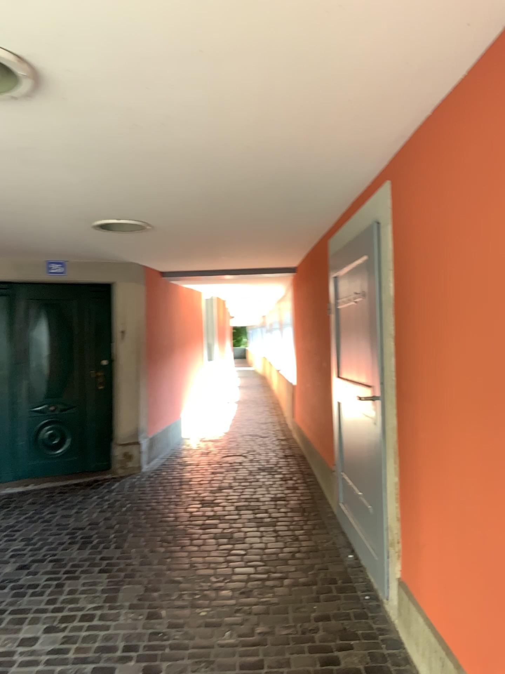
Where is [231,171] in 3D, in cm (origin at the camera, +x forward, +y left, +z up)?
(265, 10, 77)

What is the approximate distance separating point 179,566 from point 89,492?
5.74 feet

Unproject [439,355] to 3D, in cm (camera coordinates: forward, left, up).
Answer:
(201, -66, -7)

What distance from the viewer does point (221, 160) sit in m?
2.49

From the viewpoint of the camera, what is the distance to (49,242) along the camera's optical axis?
432 cm

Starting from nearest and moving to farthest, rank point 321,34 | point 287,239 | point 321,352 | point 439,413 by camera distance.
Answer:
point 321,34 < point 439,413 < point 287,239 < point 321,352

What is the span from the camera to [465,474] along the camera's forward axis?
5.89 ft

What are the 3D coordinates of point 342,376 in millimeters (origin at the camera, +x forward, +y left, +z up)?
(3701, -581, -272)

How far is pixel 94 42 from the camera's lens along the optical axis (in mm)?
1468

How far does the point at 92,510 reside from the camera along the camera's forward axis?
4281 millimetres

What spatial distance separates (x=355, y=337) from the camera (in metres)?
3.32

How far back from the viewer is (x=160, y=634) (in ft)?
8.46

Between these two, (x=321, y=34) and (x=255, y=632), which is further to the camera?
(x=255, y=632)

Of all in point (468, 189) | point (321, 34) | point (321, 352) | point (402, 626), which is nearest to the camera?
point (321, 34)

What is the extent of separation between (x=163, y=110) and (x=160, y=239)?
8.18ft

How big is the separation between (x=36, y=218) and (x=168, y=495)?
239cm

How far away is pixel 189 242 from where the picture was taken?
461cm

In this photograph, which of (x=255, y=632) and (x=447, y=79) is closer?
(x=447, y=79)

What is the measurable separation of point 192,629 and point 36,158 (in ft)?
7.27

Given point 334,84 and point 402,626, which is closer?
point 334,84

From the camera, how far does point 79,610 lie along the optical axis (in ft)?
9.22

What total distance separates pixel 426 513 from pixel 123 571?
190 centimetres

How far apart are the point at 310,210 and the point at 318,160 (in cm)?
102
